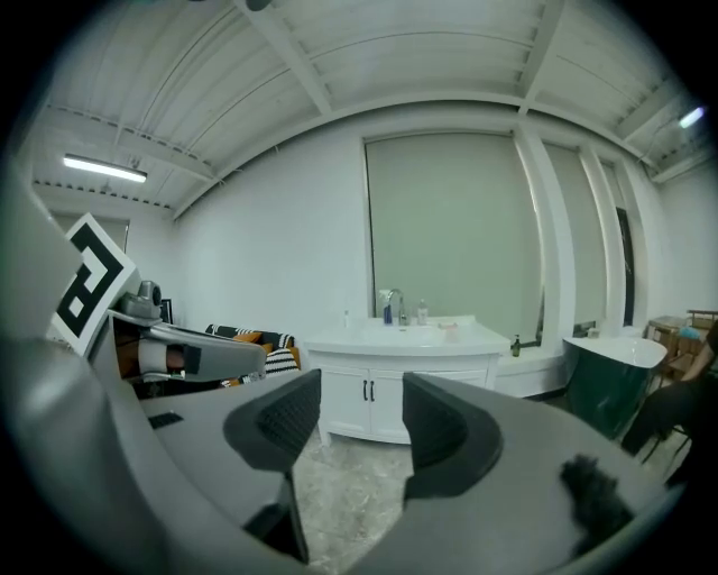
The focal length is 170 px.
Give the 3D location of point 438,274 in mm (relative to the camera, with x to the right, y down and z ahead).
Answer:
(628, -117, 1291)

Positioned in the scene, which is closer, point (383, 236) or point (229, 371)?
point (229, 371)

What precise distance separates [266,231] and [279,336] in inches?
41.29

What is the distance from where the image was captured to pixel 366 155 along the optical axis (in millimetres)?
1402

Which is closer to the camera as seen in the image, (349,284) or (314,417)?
(314,417)

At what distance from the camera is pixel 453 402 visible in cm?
6.3

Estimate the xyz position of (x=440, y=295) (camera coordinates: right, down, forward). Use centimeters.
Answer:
(64.7, 5.5, 129.2)

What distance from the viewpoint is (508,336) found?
3.776ft

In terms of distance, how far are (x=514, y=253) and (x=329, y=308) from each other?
1.634m

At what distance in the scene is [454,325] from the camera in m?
1.028

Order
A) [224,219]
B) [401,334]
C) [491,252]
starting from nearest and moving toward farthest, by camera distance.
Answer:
[401,334] < [491,252] < [224,219]

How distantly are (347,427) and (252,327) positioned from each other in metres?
1.393

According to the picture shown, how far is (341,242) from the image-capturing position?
1316 millimetres

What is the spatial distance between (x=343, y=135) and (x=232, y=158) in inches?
60.71

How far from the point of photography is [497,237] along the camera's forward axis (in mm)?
1154

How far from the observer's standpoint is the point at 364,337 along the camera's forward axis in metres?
0.909

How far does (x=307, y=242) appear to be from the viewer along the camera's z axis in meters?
1.404

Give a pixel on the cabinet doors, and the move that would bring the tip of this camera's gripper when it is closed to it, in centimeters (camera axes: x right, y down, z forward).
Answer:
(362, 391), offset (2.1, 48.5, 70.5)
